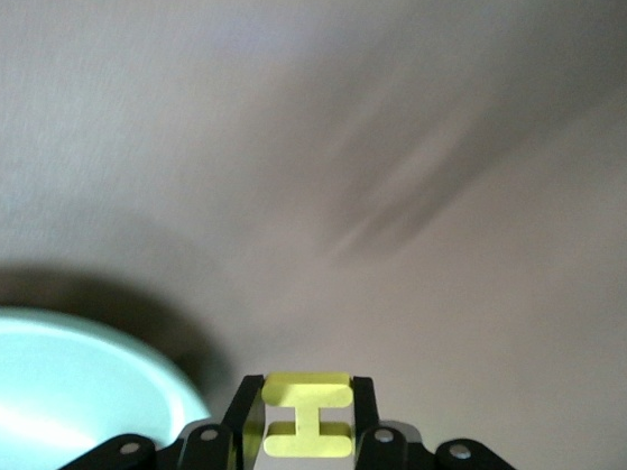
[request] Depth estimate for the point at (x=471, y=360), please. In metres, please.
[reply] 0.284
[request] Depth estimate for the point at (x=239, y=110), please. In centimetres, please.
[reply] 18.9
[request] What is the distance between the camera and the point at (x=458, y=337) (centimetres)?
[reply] 27.2
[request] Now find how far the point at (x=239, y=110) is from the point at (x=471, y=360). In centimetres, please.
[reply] 21.7
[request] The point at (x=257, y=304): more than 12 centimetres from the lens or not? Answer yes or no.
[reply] Yes
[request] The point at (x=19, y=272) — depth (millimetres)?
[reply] 213
